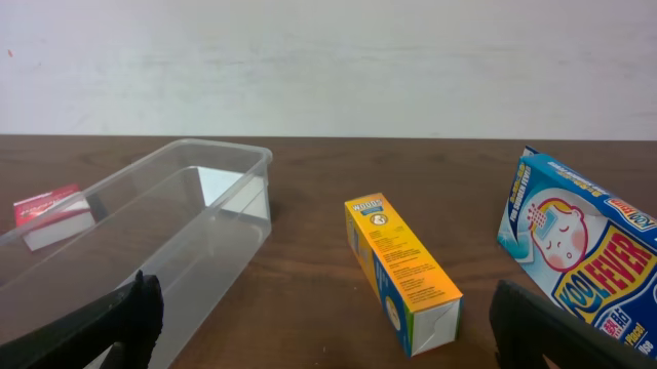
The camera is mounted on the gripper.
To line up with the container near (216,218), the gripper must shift left.
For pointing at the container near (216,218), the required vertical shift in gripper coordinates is down.
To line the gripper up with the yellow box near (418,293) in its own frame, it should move 6.5 centimeters right and 9.7 centimeters down.
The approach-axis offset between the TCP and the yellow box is 11.0 centimeters.
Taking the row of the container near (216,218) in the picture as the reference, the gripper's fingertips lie below it.
